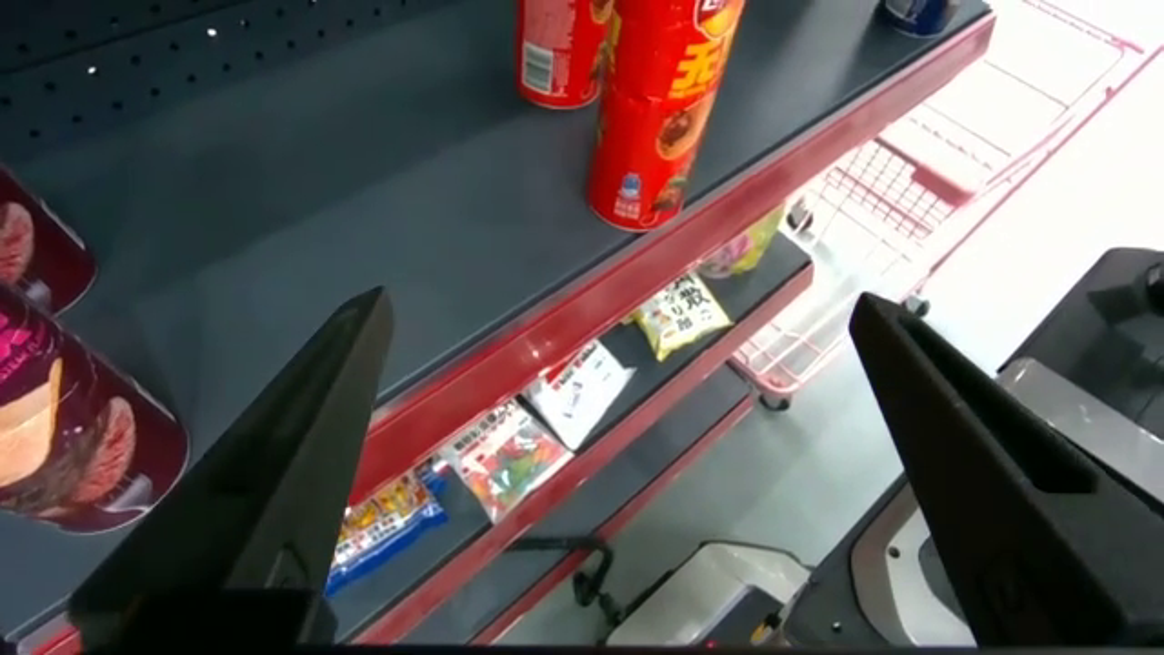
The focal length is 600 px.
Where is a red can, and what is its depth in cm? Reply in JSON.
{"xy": [673, 35], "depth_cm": 28.1}
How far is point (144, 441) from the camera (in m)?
0.258
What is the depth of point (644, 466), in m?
1.189
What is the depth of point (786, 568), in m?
1.016
